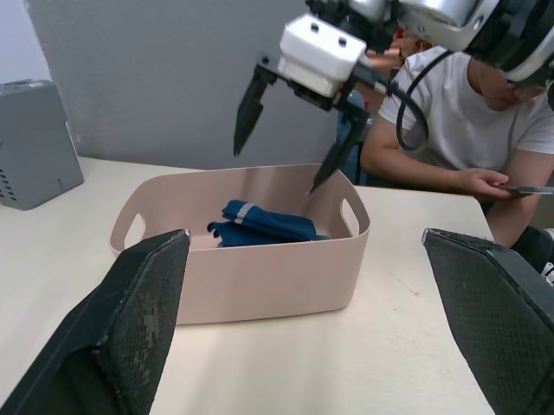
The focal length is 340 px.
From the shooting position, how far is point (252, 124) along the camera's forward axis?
29.7cm

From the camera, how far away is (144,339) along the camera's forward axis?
0.220 feet

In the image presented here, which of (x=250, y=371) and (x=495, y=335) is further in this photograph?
(x=250, y=371)

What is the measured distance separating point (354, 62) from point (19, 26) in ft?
2.310

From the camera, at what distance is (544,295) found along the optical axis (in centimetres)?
6.1

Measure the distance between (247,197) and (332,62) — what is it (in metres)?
0.262

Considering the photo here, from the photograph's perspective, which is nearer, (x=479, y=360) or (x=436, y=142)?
(x=479, y=360)

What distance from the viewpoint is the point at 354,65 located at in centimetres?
20.5

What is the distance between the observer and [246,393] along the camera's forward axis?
0.274 metres

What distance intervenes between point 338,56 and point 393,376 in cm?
25.1

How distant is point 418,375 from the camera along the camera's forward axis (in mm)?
278

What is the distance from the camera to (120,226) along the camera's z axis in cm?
32.8

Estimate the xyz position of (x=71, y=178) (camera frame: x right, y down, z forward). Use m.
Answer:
(-0.367, -0.044, 0.612)

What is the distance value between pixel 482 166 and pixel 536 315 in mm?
945

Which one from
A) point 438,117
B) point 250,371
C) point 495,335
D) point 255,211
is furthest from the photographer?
point 438,117

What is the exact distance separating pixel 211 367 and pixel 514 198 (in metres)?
0.818

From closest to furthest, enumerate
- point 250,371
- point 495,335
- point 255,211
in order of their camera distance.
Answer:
1. point 495,335
2. point 250,371
3. point 255,211

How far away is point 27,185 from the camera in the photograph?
0.544m

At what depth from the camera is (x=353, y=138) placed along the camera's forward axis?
0.881ft

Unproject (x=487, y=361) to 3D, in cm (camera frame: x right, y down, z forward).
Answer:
(4.6, 3.5, 7.3)

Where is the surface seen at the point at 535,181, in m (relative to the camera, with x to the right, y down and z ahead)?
(0.608, -0.048, 0.790)

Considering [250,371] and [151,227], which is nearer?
[250,371]

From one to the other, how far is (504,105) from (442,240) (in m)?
0.887
